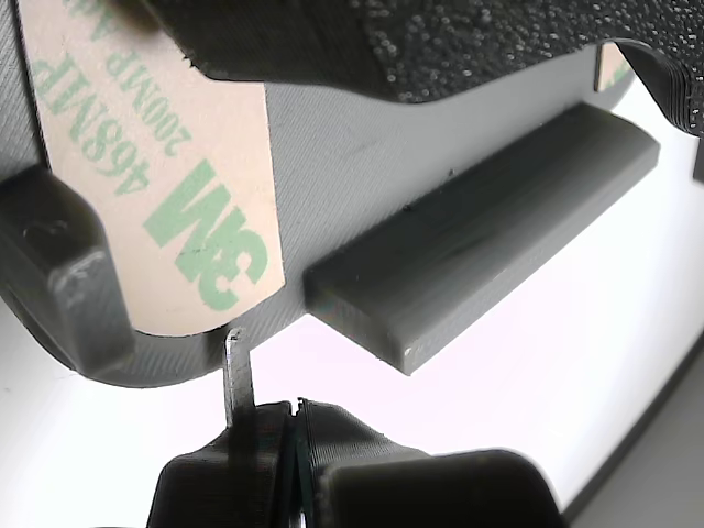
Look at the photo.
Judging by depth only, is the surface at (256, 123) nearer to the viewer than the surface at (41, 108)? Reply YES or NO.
NO

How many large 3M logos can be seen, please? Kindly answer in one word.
One

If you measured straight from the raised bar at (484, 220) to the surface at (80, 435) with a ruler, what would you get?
10.9 centimetres or so.

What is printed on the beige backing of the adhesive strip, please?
It has green lettering, including a large 3M logo and the text 468MP.

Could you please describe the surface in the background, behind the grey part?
It is a bright, plain white surface.

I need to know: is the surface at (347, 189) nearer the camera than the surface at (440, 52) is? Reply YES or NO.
NO

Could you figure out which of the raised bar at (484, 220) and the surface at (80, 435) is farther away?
The surface at (80, 435) is more distant.

